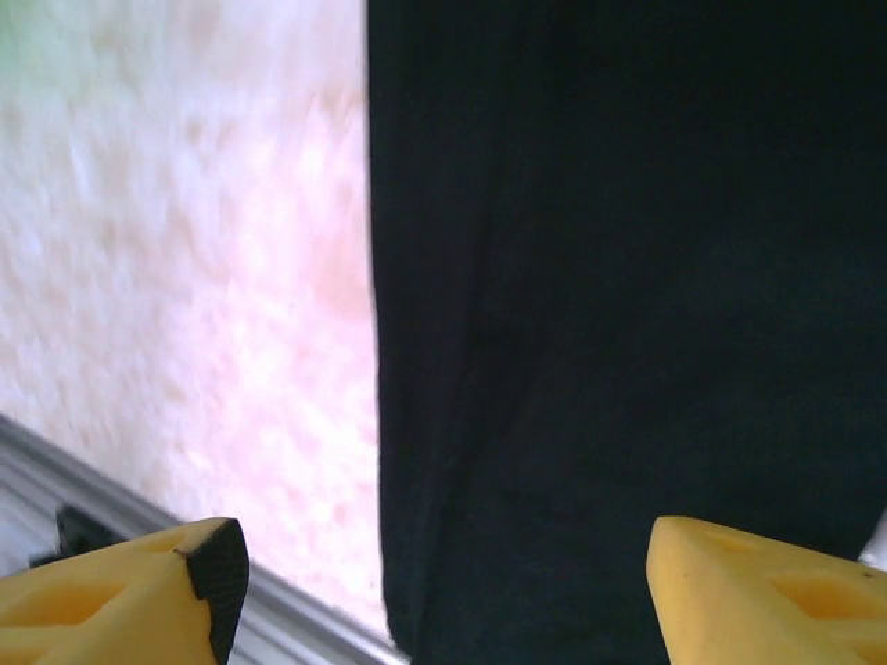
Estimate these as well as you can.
the black soft fabric t-shirt at pixel (629, 194) approach depth from the gripper tips: 10.9 cm
lateral correction for the black soft fabric t-shirt at pixel (629, 194): right
